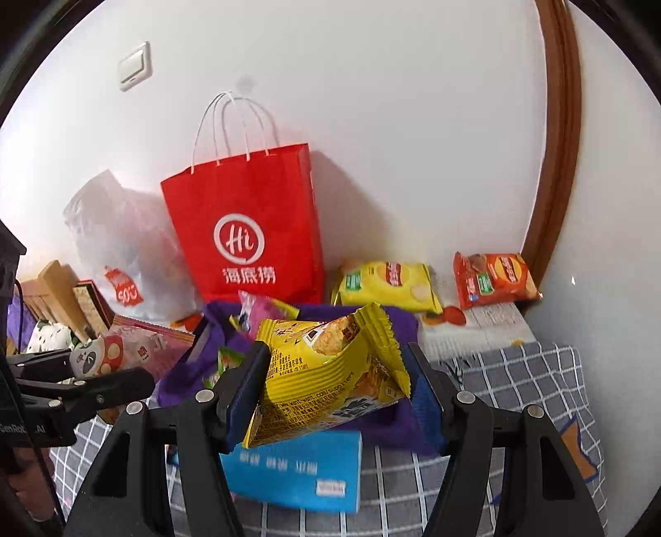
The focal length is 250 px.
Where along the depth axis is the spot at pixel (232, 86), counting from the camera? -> 0.29 m or so.
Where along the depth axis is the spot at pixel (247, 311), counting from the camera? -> 0.35 m or so.
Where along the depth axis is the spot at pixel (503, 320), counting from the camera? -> 0.39 m or so.
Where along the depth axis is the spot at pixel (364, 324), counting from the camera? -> 0.10 m or so.
